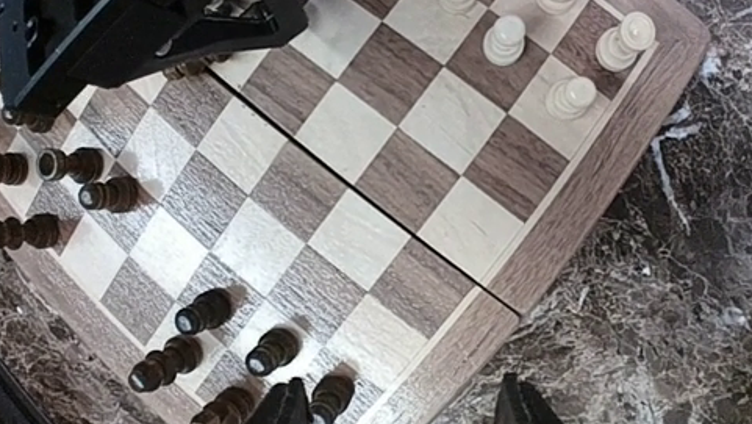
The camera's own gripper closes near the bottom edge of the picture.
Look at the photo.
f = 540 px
Counting only the direction the gripper points, the dark pawn at x=180, y=357 is ahead of the jaw tips by 7.4 centimeters.
Laterally, the board at x=385, y=193 lies away from the gripper tips by 0.6 centimeters to the left.
The lateral offset of the dark pawn at x=180, y=357 from the gripper fingertips is 9.0 centimeters to the left.
